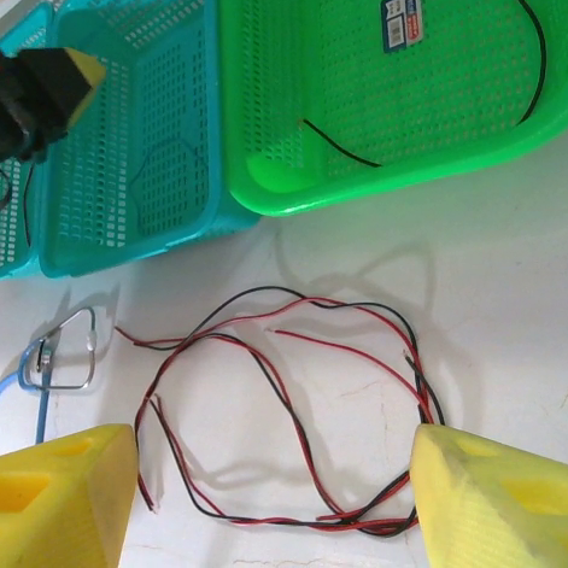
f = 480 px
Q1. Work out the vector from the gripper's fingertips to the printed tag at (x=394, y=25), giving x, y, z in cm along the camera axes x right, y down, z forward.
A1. [10.9, -25.4, 31.6]

